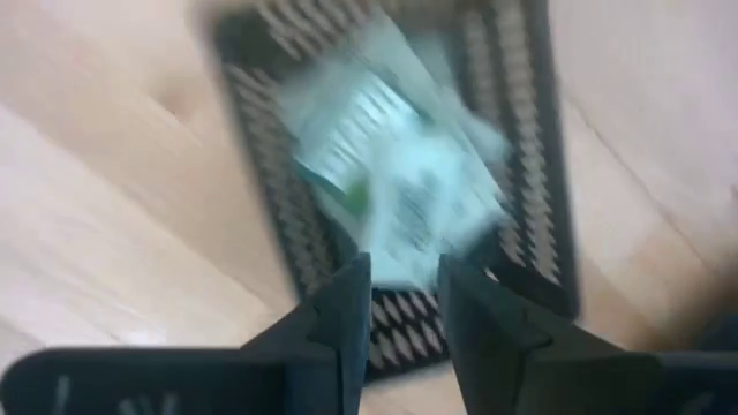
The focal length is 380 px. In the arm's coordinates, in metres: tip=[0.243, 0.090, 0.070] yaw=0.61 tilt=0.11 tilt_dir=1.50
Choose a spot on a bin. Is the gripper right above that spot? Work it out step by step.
Bin: pixel (542, 150)
Spot straight below the gripper: (385, 222)
Offset right in the image ≈ 0.060 m
Offset up in the image ≈ 0.029 m
Image right, in the arm's axes = (cos(yaw), sin(yaw)) = (cos(0.61), sin(0.61)) = (0.820, 0.573)
Image up, in the arm's axes = (-sin(yaw), cos(yaw)) = (-0.573, 0.820)
Move = offset right × image right + offset up × image up = 0.060 × (0.820, 0.573) + 0.029 × (-0.573, 0.820) = (0.033, 0.058) m
Target = tip + move = (0.243, 0.090) + (0.033, 0.058) = (0.276, 0.148) m
Distance to move = √(0.033² + 0.058²) = 0.067 m
Lined up (within 0.02 m)? 0.067 ≥ 0.02, so no
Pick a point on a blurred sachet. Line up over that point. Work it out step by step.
Blurred sachet: pixel (392, 161)
Spot straight below the gripper: (385, 222)
Offset right in the image ≈ 0.002 m
Offset up in the image ≈ 0.024 m
Image right, in the arm's axes = (cos(yaw), sin(yaw)) = (cos(0.61), sin(0.61)) = (0.820, 0.573)
Image up, in the arm's axes = (-sin(yaw), cos(yaw)) = (-0.573, 0.820)
Move = offset right × image right + offset up × image up = 0.002 × (0.820, 0.573) + 0.024 × (-0.573, 0.820) = (-0.012, 0.021) m
Target = tip + move = (0.243, 0.090) + (-0.012, 0.021) = (0.231, 0.111) m
Distance to move = √((-0.012)² + 0.021²) = 0.024 m
Lined up before moving (within 0.02 m)? 0.024 ≥ 0.02, so no
